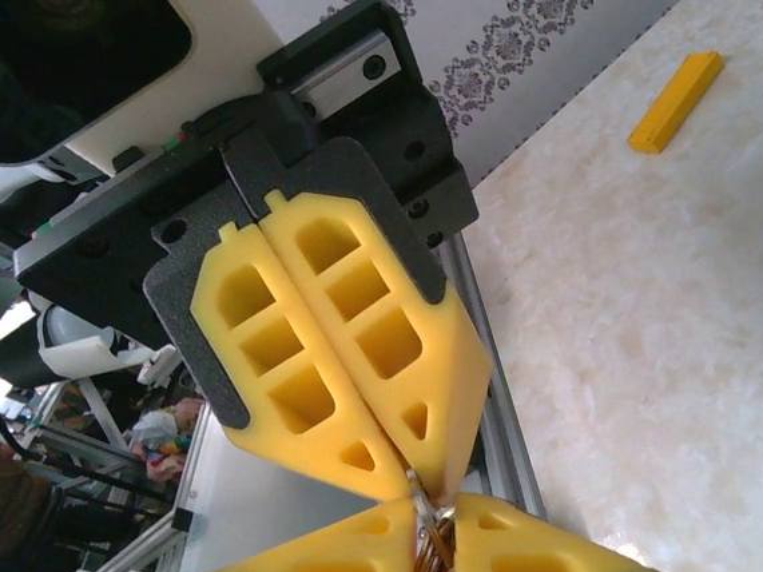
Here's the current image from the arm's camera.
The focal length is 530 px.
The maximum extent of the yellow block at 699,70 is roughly 3.8 in.
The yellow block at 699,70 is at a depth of 16.6 in.
